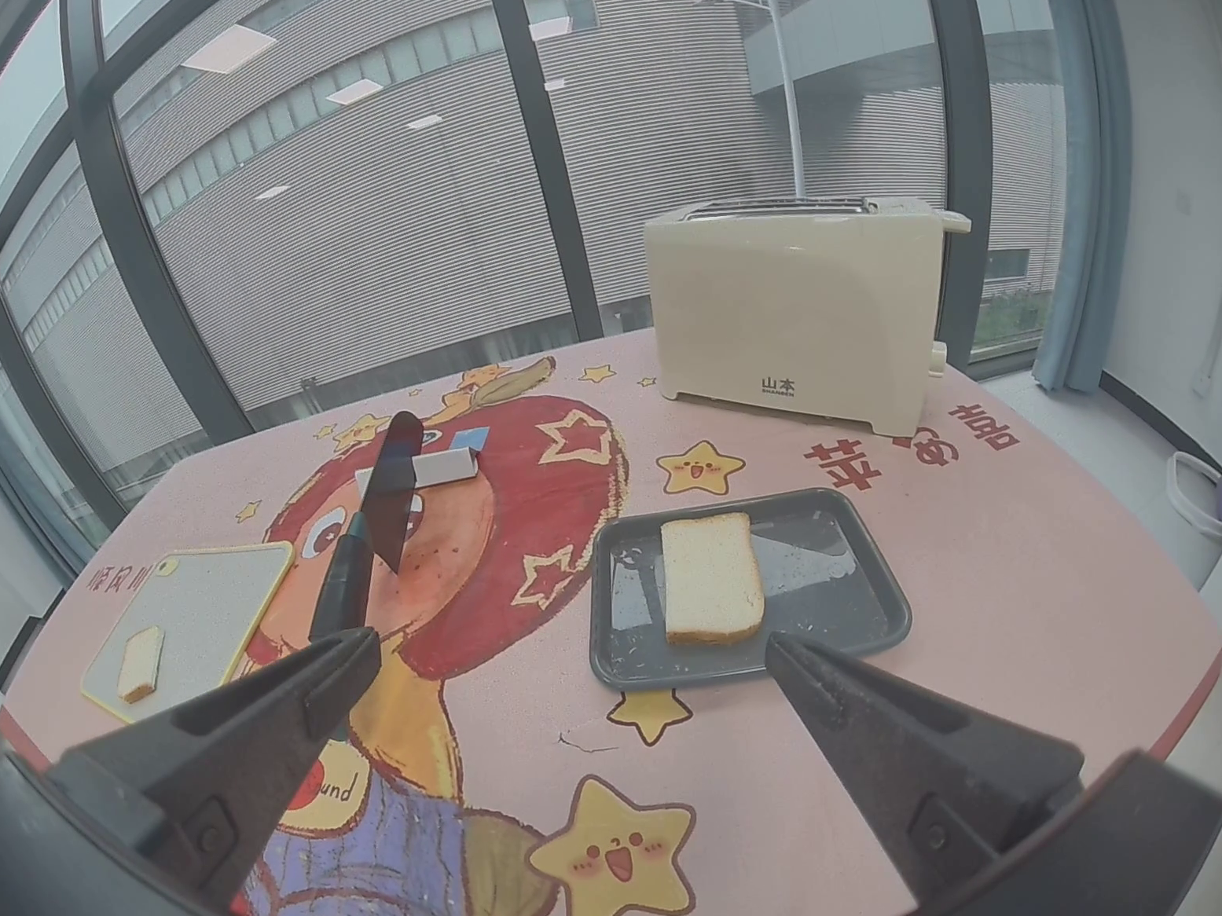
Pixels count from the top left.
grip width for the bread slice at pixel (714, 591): 0.05 m
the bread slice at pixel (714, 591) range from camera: 0.20 m
